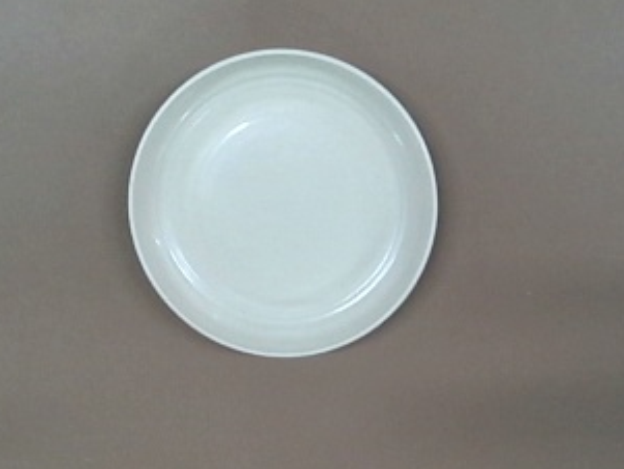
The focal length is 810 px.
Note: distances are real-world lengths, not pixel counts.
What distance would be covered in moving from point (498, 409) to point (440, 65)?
242 millimetres

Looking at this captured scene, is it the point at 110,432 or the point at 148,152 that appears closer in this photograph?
the point at 148,152

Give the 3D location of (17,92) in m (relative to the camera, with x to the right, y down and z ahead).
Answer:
(-0.193, -0.092, 0.536)

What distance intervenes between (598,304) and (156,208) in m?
0.308

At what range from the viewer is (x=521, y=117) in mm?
533

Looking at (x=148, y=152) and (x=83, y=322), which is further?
(x=83, y=322)

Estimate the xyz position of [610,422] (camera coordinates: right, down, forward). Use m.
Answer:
(0.214, 0.135, 0.564)

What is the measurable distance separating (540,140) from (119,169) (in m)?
0.280

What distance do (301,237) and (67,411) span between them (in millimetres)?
212

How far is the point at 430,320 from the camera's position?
55.5 centimetres

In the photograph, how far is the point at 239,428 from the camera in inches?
22.43

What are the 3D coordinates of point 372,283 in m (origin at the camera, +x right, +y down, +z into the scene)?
(0.040, 0.033, 0.541)

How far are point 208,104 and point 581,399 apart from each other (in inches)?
12.95

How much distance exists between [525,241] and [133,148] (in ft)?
0.888

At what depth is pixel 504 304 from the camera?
0.552m

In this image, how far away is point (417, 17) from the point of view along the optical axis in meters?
0.525

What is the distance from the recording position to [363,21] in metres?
0.526

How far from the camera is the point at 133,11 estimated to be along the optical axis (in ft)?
1.728

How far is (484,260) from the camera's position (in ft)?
1.798

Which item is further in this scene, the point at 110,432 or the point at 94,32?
the point at 110,432

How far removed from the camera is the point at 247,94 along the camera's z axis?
0.524 m
